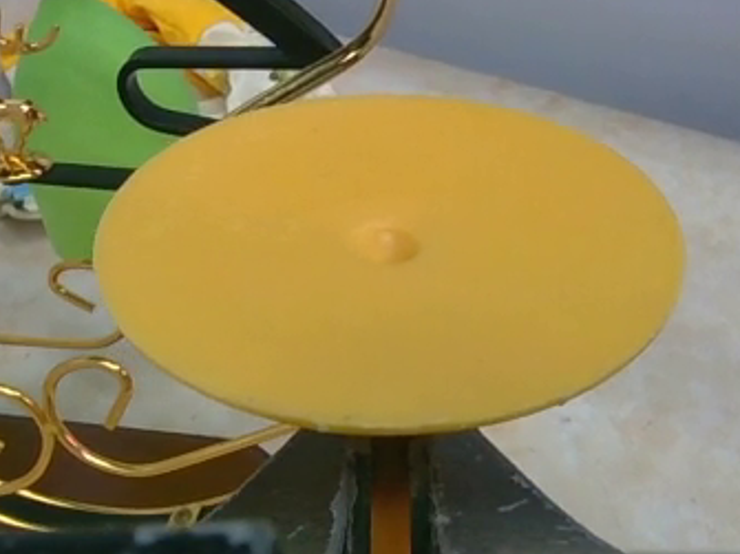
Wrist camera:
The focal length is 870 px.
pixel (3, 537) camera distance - 35 mm
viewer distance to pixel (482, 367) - 93 mm
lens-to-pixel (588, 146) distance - 127 mm
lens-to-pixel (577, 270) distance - 105 mm
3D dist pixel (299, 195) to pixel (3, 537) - 88 mm
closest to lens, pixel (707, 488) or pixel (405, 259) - Pixel (405, 259)
